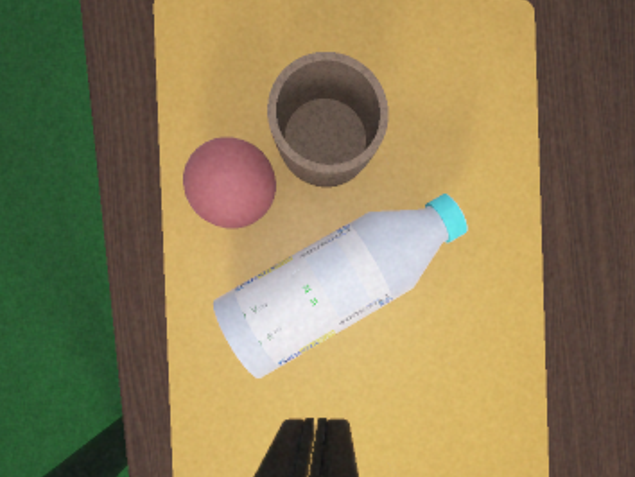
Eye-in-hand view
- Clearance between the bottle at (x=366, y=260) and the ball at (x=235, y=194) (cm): 3.0
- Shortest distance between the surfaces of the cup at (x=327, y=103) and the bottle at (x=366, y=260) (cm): 2.6
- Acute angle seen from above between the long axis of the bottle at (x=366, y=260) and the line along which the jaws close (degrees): 30
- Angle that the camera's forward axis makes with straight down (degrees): 4
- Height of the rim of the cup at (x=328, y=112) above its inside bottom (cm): 5.4
